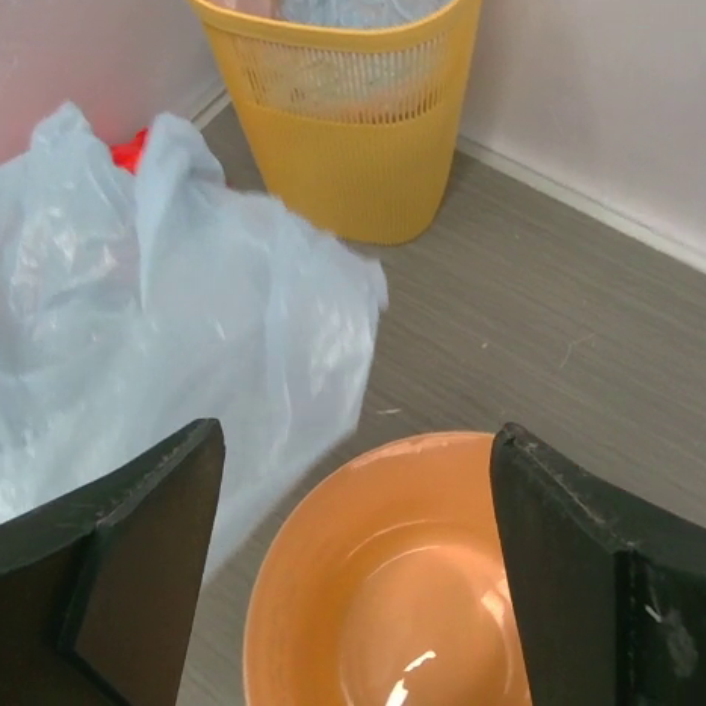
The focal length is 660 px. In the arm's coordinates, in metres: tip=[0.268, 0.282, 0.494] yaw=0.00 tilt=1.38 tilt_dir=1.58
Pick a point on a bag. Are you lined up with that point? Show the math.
Bag: pixel (64, 359)
Going straight down, the gripper lands at: (389, 638)
Error right in the picture ≈ -0.093 m
Error up in the picture ≈ 0.041 m
Picture right, in the arm's axes = (cos(yaw), sin(yaw)) = (cos(0.00), sin(0.00)) = (1.000, 0.000)
Picture up, in the arm's axes = (-sin(yaw), cos(yaw)) = (0.000, 1.000)
Move = error right × picture right + error up × picture up = -0.093 × (1.000, 0.000) + 0.041 × (0.000, 1.000) = (-0.093, 0.041) m
Goal = tip + move = (0.268, 0.282) + (-0.093, 0.041) = (0.175, 0.323) m
Length of the move = √((-0.093)² + 0.041²) = 0.102 m
Lined up (within 0.02 m)? 0.102 ≥ 0.02, so no
